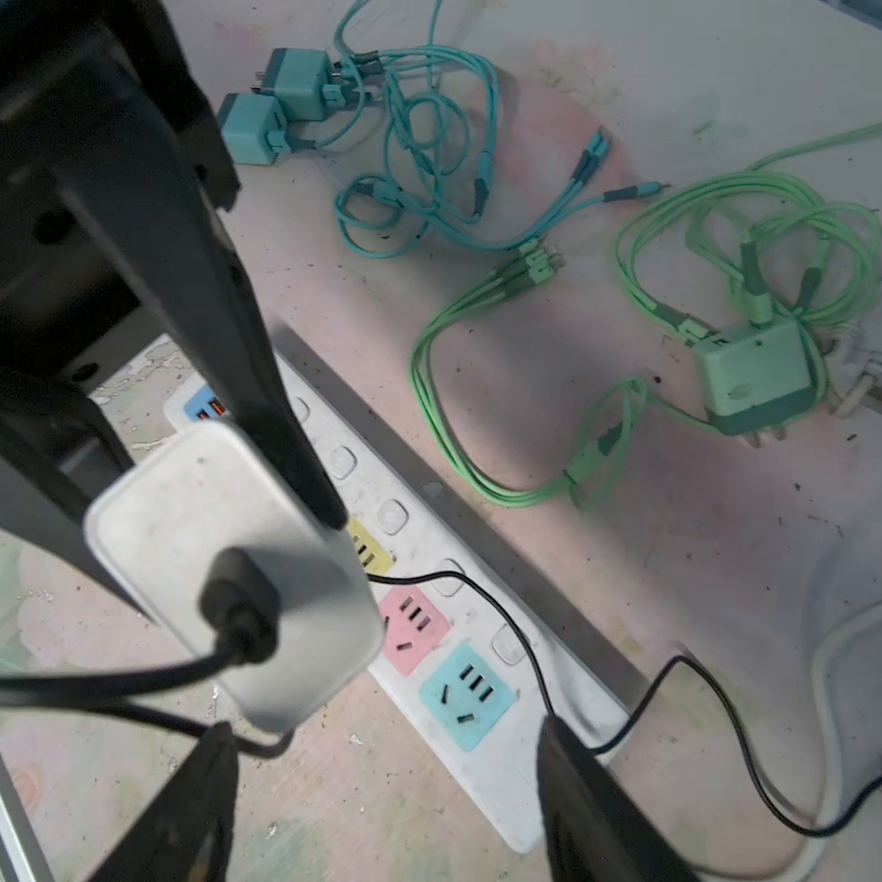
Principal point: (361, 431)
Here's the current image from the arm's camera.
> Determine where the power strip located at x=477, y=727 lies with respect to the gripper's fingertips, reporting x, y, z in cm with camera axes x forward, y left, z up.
(14.1, -4.7, -6.7)
